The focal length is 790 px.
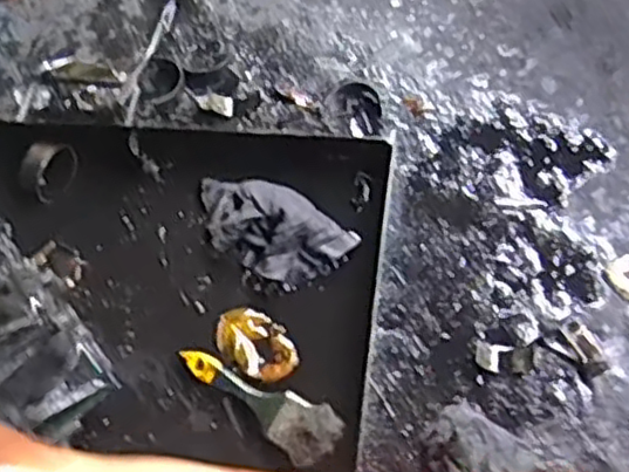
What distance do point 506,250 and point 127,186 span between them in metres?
0.431

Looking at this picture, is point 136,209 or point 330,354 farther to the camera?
point 136,209

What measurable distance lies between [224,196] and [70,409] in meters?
0.263

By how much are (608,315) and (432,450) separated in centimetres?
23.2

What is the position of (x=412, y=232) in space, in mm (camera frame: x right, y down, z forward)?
(109, -5, 862)

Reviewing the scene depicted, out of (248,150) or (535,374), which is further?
(248,150)

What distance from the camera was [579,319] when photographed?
2.638ft

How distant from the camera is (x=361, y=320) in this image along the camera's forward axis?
81.4cm

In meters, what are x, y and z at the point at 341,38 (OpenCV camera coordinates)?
(0.035, -0.253, 0.989)

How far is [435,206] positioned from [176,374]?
1.066ft

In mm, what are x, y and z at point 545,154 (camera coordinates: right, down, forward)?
(268, -95, 887)

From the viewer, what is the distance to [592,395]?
77.5cm

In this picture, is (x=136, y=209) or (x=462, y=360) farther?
(x=136, y=209)

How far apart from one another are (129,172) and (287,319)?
25.4cm

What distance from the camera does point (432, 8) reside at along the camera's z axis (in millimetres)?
996

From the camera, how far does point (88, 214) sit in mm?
912

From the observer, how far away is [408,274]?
845 millimetres

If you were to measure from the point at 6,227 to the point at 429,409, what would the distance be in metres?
0.497

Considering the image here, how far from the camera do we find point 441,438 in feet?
2.450

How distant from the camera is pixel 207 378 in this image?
807mm

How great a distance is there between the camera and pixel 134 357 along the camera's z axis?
0.839 meters
